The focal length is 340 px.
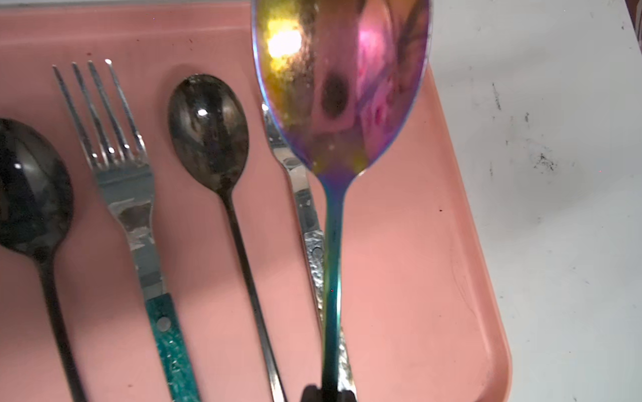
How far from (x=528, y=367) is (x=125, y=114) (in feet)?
1.000

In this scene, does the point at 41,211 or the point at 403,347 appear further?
the point at 403,347

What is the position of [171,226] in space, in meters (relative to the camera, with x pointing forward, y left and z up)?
(0.176, 0.077, -0.012)

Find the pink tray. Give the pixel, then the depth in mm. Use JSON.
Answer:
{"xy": [439, 256], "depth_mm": 227}

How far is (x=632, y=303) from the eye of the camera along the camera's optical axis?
0.288m

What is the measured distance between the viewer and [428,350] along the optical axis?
21.4 cm

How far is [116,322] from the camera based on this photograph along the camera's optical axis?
16.2cm

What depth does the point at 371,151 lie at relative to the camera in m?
0.090

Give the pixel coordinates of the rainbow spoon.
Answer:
(340,48)

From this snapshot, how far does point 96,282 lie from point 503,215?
0.263 meters

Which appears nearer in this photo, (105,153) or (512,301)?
(105,153)

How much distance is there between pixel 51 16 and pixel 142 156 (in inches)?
2.85

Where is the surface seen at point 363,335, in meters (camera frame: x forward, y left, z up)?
(0.200, -0.026, -0.076)

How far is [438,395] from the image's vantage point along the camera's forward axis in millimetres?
212

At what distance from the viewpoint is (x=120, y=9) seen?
17.7 centimetres

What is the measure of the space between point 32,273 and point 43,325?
0.022 m

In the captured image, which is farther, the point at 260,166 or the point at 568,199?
the point at 568,199

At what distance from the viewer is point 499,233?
0.821 ft

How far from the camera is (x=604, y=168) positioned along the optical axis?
30.0cm
